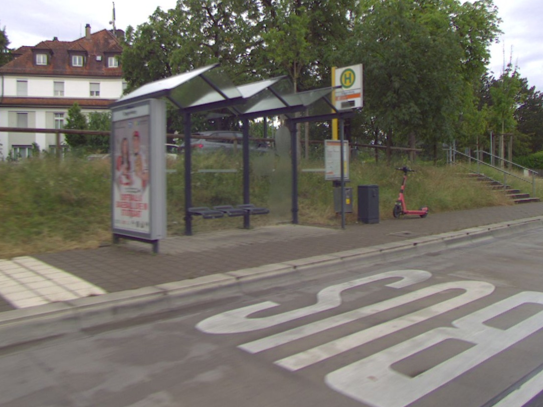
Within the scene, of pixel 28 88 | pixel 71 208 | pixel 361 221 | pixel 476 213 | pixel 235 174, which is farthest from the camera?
pixel 28 88

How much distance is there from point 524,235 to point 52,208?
9325 mm

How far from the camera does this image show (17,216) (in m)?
8.14

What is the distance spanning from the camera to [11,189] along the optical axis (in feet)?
28.8

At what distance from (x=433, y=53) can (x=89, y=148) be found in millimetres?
11152

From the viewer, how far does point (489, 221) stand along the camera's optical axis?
11.6 metres

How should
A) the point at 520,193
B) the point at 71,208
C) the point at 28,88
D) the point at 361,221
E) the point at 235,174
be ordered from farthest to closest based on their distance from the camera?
the point at 28,88 > the point at 520,193 > the point at 235,174 > the point at 361,221 > the point at 71,208

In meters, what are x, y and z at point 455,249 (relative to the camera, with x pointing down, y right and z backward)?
(0.75, 3.13, -8.95)

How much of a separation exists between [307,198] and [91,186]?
5483 mm

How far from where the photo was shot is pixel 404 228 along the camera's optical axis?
10.5 meters

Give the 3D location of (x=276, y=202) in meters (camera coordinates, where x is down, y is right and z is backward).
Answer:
(-0.05, 0.11, -12.23)

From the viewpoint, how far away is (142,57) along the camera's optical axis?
30.4 meters

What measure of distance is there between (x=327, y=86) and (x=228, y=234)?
3329 millimetres

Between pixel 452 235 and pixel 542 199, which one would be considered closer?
pixel 452 235

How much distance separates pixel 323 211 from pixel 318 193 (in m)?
0.88

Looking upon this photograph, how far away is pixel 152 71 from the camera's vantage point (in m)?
28.1

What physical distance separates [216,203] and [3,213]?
4.51 m

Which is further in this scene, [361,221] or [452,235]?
[361,221]

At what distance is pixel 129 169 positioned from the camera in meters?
7.62

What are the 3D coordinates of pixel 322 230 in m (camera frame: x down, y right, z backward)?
(0.50, 0.97, -9.86)

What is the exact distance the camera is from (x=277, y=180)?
12959 mm

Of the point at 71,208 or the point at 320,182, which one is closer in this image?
the point at 71,208

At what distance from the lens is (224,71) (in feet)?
78.6
